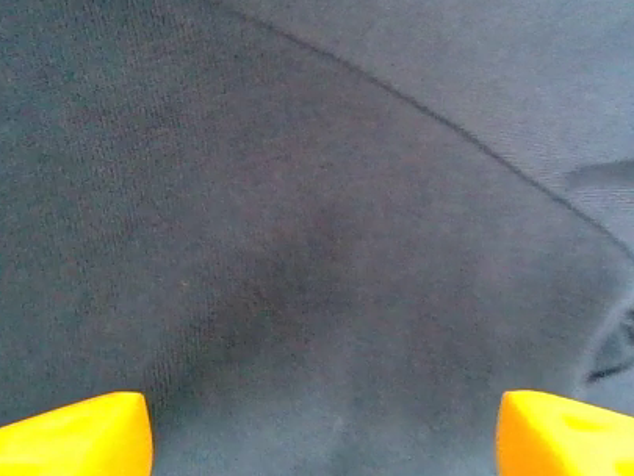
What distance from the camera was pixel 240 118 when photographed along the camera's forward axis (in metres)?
0.116

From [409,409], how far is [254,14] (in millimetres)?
88

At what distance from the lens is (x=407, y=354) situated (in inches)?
5.25

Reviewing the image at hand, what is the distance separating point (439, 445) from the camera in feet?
0.460

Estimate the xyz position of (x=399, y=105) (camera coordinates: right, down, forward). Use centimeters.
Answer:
(1.7, -2.7, 12.5)

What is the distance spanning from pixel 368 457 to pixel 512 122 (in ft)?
0.258

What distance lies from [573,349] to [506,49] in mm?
72

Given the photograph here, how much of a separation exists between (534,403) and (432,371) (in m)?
0.051

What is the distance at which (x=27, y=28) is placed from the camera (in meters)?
0.101

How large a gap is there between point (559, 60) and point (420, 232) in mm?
48

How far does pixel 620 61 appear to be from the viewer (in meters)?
0.133

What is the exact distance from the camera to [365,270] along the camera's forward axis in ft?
0.418

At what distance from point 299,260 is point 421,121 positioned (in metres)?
0.039

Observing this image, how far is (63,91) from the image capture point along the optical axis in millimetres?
105

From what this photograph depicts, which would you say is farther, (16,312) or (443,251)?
(443,251)

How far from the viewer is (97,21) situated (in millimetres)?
105

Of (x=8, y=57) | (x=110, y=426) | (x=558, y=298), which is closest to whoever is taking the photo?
(x=110, y=426)

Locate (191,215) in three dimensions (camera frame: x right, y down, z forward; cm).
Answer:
(-2.4, -0.4, 11.6)

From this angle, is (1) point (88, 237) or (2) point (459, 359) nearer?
(1) point (88, 237)

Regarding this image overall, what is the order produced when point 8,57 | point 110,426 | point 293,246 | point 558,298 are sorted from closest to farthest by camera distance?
point 110,426, point 8,57, point 293,246, point 558,298

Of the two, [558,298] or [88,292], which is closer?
[88,292]

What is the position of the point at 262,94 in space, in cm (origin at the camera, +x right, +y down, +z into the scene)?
(-1.0, -2.8, 11.6)

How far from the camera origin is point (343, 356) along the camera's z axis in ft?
0.422
